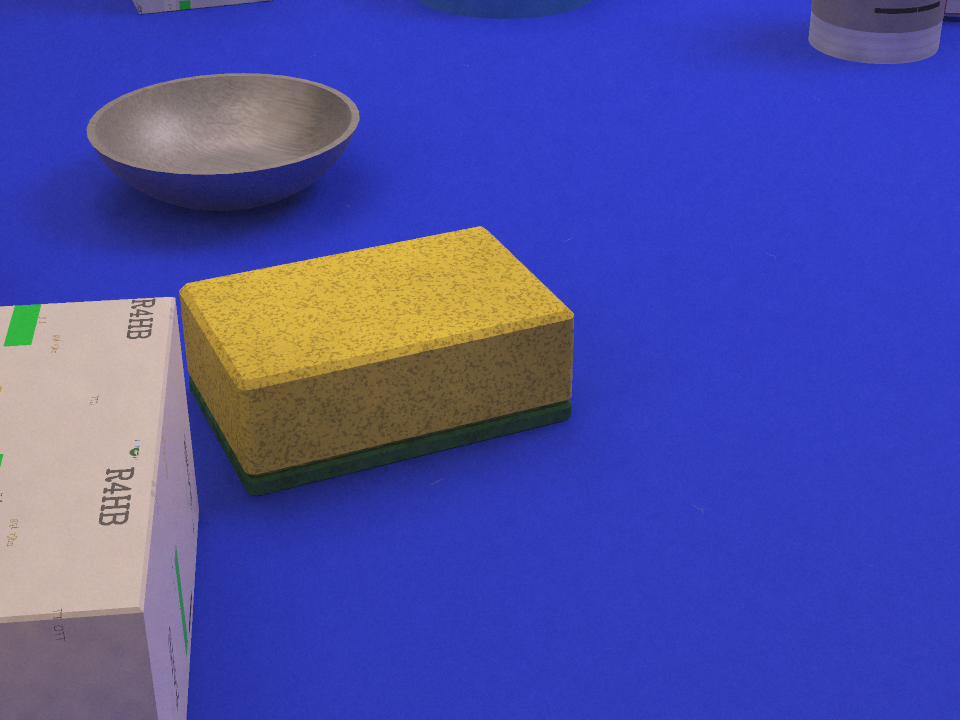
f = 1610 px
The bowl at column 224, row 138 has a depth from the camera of 66 centimeters.
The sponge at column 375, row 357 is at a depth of 44 centimeters.
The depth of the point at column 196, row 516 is 43 centimeters.
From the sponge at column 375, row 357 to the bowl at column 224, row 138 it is 24 centimeters.
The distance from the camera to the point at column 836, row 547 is 43 centimeters.
